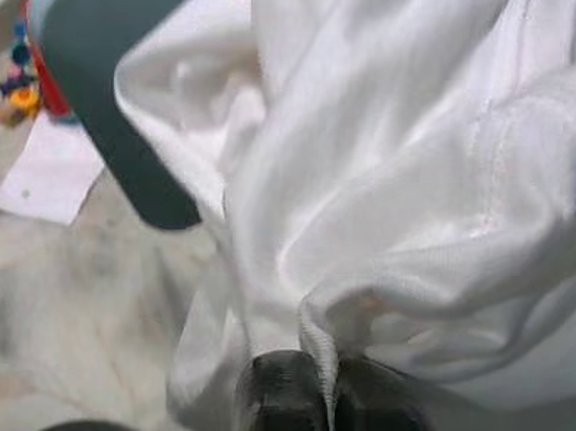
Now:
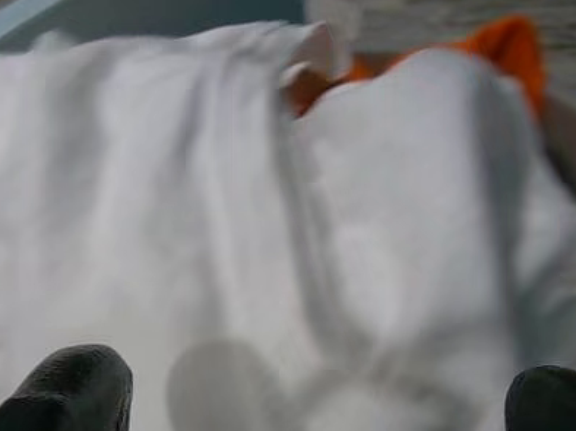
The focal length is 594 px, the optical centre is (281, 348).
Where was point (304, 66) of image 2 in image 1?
out of view
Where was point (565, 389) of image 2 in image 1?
on the gripper
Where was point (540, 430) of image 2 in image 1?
on the gripper
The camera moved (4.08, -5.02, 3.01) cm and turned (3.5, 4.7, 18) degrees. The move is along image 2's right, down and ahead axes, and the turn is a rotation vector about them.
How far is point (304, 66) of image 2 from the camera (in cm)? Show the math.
Same point in image 1: out of view, so can't triangulate
Estimated depth ≈ 24.5 cm
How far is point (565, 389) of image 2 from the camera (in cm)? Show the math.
Same point in image 1: it moves with the camera, so can't triangulate
Estimated depth ≈ 8.9 cm
